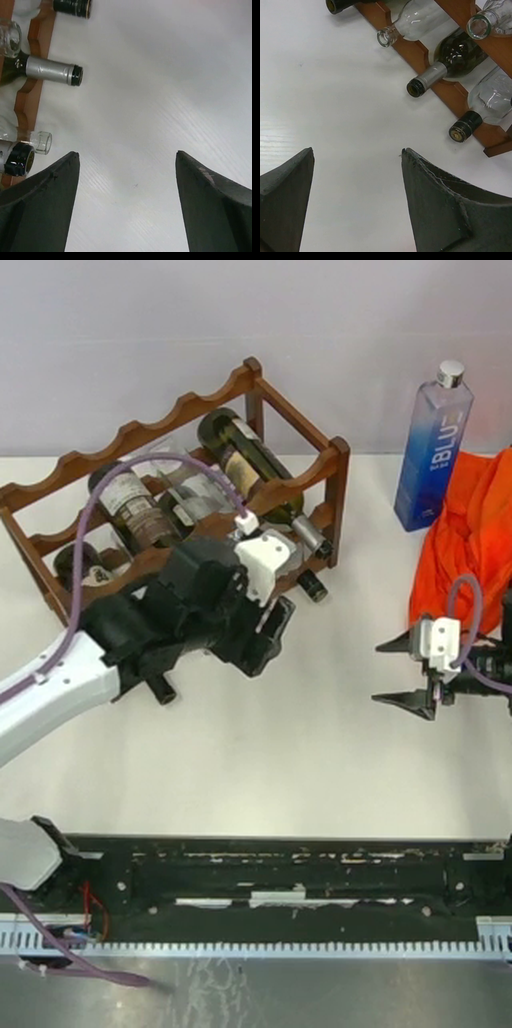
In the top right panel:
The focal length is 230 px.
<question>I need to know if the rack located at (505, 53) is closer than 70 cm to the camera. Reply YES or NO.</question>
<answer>YES</answer>
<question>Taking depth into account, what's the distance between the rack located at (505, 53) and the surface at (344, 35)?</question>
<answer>24.3 cm</answer>
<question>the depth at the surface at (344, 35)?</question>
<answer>38.2 cm</answer>
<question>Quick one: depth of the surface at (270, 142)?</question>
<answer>27.0 cm</answer>
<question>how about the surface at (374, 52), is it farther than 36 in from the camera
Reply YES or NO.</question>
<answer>NO</answer>
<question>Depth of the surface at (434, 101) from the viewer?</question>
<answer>40.2 cm</answer>
